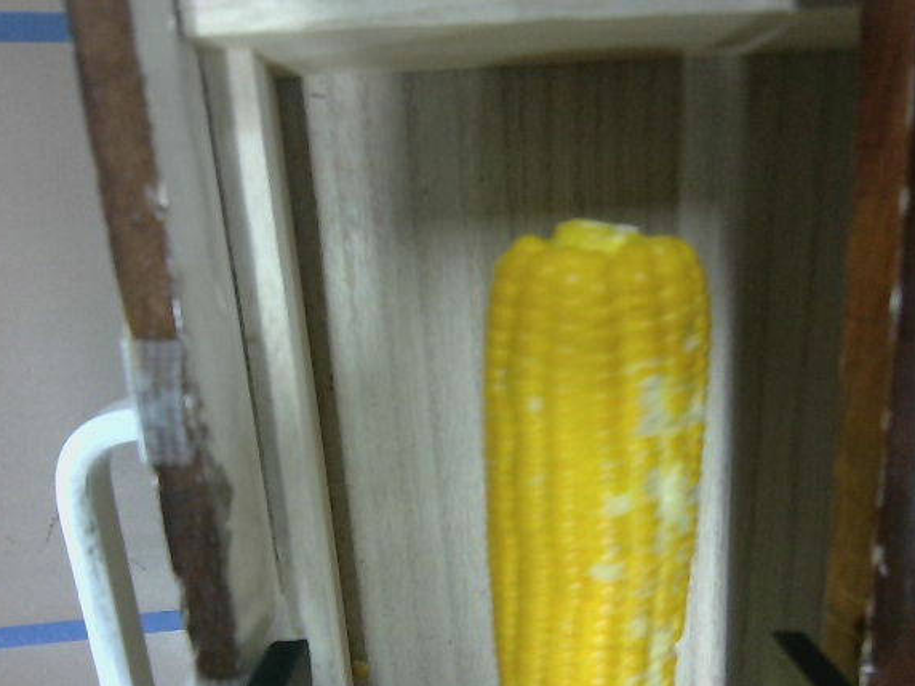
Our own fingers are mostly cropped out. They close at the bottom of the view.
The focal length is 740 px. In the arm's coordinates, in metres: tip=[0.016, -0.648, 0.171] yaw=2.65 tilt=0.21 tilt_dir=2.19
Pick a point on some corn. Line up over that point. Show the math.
Corn: pixel (599, 307)
Going straight down, the gripper lands at: (516, 622)
Offset right in the picture ≈ 0.014 m
Offset up in the picture ≈ 0.073 m
Picture right, in the arm's axes = (cos(yaw), sin(yaw)) = (cos(2.65), sin(2.65)) = (-0.882, 0.472)
Picture up, in the arm's axes = (-sin(yaw), cos(yaw)) = (-0.472, -0.882)
Move = offset right × picture right + offset up × picture up = 0.014 × (-0.882, 0.472) + 0.073 × (-0.472, -0.882) = (-0.047, -0.058) m
New position = tip + move = (0.016, -0.648) + (-0.047, -0.058) = (-0.031, -0.706) m
Distance to move = √((-0.047)² + (-0.058)²) = 0.075 m
Lined up before the move (within 0.02 m)? 0.075 ≥ 0.02, so no
